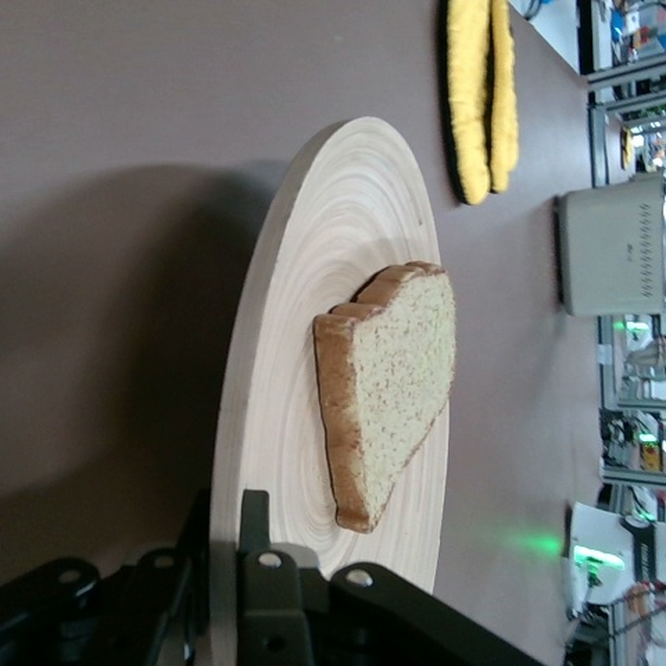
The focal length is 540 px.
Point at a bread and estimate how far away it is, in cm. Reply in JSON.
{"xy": [387, 343], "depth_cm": 23.5}
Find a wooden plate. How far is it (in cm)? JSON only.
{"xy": [350, 214], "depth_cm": 22.4}
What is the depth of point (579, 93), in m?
1.39
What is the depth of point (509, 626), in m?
0.69
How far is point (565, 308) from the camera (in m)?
1.09
